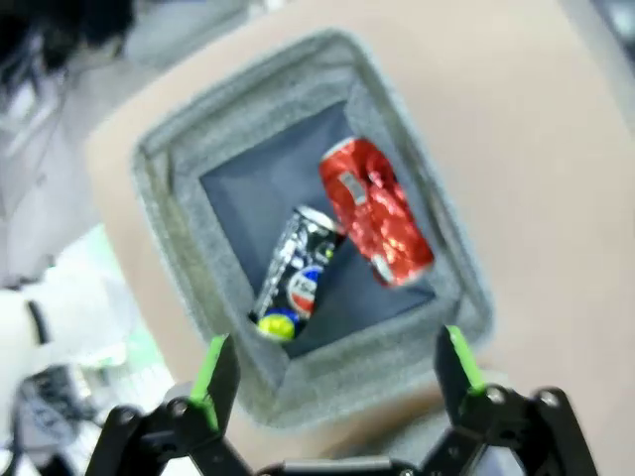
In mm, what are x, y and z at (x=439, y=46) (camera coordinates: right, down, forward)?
(127, -206, 321)

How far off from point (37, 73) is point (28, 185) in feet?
2.145

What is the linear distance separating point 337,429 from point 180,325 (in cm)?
20.0

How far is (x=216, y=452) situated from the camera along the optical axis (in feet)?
0.278

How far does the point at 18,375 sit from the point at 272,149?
0.393 metres

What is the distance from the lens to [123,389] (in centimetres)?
52.9

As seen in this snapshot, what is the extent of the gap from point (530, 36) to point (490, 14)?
0.051 metres

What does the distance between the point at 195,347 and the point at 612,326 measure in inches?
18.32

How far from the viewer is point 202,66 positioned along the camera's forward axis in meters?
0.353

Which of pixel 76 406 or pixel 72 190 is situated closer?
pixel 76 406

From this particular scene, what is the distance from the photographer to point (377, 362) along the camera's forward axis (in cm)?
31.4

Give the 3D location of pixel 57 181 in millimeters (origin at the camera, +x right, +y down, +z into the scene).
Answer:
(-1216, -301, 1386)

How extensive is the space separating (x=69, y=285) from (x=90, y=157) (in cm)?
19.0

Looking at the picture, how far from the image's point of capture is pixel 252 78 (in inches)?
11.21

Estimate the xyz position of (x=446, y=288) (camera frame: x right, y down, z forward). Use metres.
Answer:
(0.120, 0.038, 0.316)

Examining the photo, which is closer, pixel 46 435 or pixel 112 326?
pixel 112 326

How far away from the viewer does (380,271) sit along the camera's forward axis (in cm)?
28.7

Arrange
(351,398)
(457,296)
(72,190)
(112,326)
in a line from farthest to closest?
(72,190) → (112,326) → (457,296) → (351,398)

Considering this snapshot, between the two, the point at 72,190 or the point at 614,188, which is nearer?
the point at 614,188

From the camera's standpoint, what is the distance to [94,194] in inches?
14.81

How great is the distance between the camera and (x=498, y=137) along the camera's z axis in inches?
12.48

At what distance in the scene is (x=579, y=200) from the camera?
306mm

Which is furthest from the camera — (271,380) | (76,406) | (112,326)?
(76,406)
